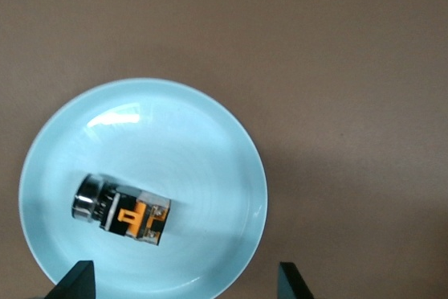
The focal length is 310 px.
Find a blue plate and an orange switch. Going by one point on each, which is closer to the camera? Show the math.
Blue plate: at (212, 133), depth ≈ 24.6 cm
Orange switch: at (123, 212), depth ≈ 21.5 cm
Compare the depths: 21.5 < 24.6
Closer to the camera: orange switch
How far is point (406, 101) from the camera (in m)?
0.267
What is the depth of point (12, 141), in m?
0.239
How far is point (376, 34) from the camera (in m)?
0.258
